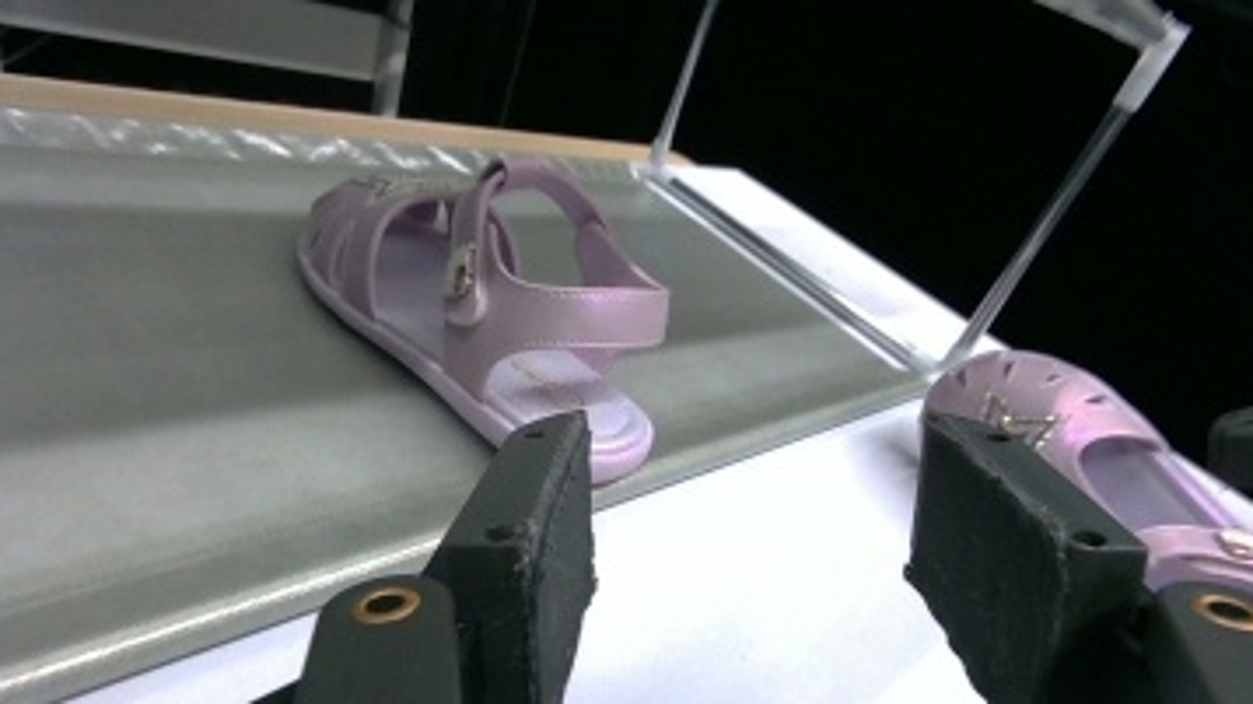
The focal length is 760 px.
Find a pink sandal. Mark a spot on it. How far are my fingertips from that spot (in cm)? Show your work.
Where the fingertips would meet: pixel (754, 471), depth ≈ 11.4 cm
Pink sandal: pixel (505, 341), depth ≈ 22.0 cm
Ahead = object depth − fingertip depth = 22.0 − 11.4 = 10.6 cm
Right of the fingertips ≈ -6.3 cm
Down from the fingertips ≈ -3.0 cm
Distance = √(ahead² + right² + down²) = √(10.6² + (-6.3)² + (-3.0)²) = 12.7 cm
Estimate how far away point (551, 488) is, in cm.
8.3
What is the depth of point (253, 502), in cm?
19.6
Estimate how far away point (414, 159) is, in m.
0.404
